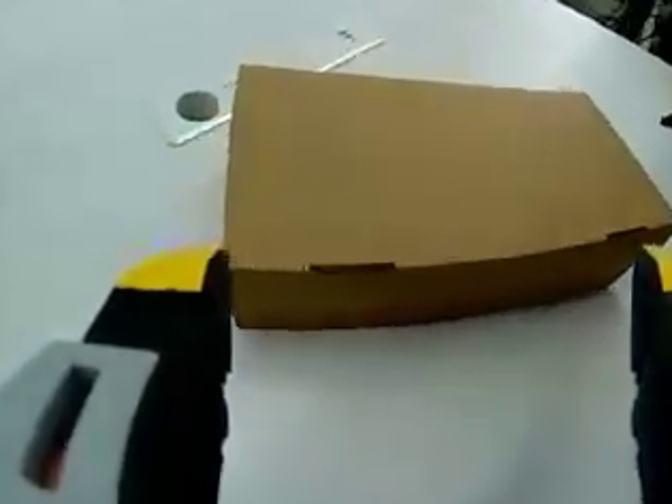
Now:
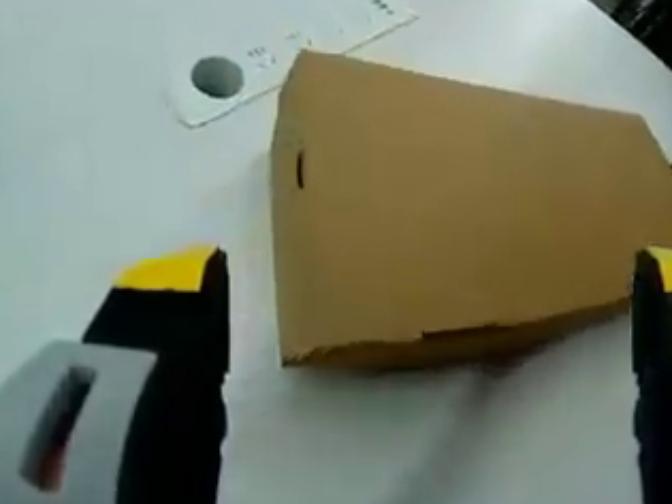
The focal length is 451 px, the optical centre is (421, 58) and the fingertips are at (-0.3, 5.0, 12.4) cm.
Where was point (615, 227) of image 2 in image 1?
[560, 194]
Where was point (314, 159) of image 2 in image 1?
[262, 155]
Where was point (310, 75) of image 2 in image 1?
[253, 85]
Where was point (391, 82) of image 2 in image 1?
[331, 84]
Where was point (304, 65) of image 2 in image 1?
[246, 76]
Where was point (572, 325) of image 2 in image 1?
[547, 293]
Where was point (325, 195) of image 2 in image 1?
[272, 183]
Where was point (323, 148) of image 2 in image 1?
[270, 146]
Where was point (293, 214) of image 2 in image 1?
[243, 200]
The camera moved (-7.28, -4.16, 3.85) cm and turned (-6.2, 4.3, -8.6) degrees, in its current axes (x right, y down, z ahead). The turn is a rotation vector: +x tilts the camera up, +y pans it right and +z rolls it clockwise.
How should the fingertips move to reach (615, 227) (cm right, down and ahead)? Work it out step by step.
Same point in image 1: (560, 194)
Lens distortion: too large to triangulate
Depth by eye ≈ 24.2 cm
Right of the camera ≈ 11.8 cm
Down from the camera ≈ 10.2 cm
From the fingertips = (right, down, depth) − fingertips = (11.8, 10.2, 24.2) − (-0.3, 5.0, 12.4) = (12.1, 5.2, 11.8) cm
Would the fingertips close on that exact spot? no
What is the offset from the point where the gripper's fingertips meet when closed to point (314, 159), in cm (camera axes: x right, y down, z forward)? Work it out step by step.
Same point in image 1: (262, 155)
Lens distortion: too large to triangulate
Depth by eye ≈ 19.0 cm
Right of the camera ≈ -4.7 cm
Down from the camera ≈ 4.4 cm
From the fingertips = (right, down, depth) − fingertips = (-4.7, 4.4, 19.0) − (-0.3, 5.0, 12.4) = (-4.4, -0.6, 6.6) cm
Would the fingertips close on that exact spot? no
